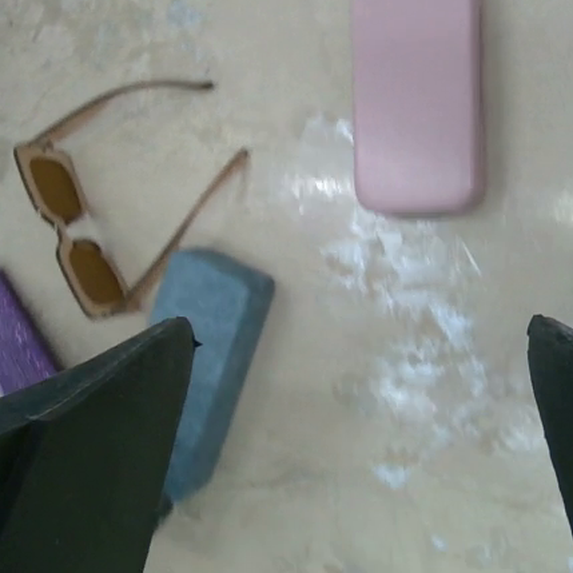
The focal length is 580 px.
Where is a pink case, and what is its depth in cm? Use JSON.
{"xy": [417, 32], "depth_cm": 31.7}
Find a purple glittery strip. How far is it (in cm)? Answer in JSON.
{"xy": [12, 345], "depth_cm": 44.0}
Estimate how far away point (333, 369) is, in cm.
36.6
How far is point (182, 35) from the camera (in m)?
0.408
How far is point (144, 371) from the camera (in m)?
0.117
